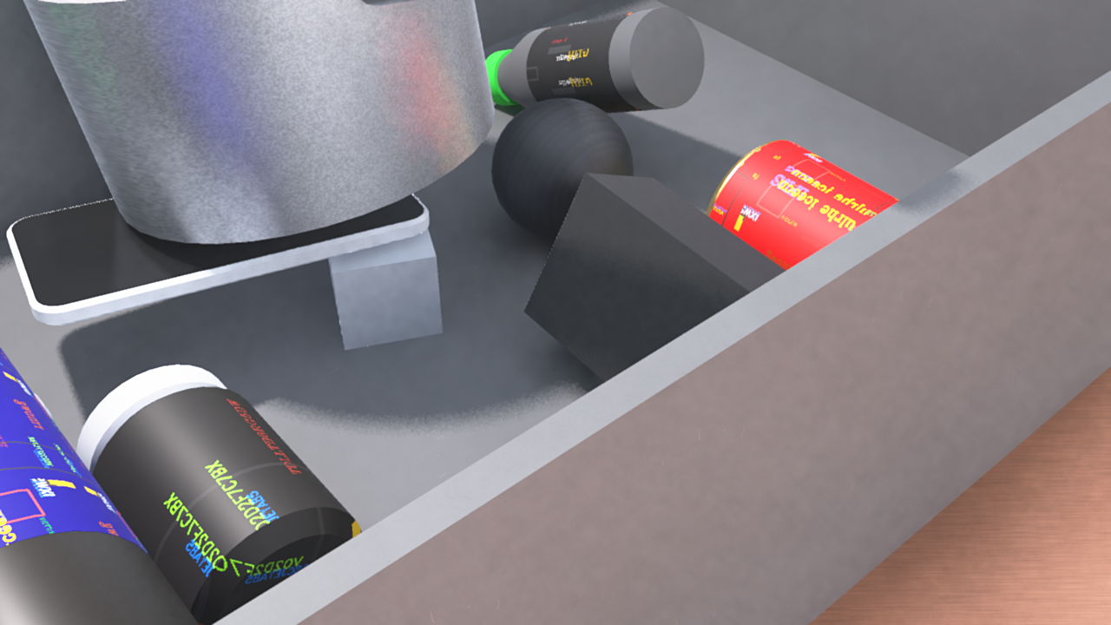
I'd like the distance from the camera to the spot at pixel (906,58). Tell me briefly. Answer: The camera is 61.7 centimetres from the spot at pixel (906,58).
What distance is the bottle at (604,62) from the camera at? Tell me briefly. Answer: The bottle at (604,62) sits about 53.8 centimetres away.
how far away is the jar at (209,489) from the camera in this shot
Tell me briefly. Answer: 36.1 centimetres or so.
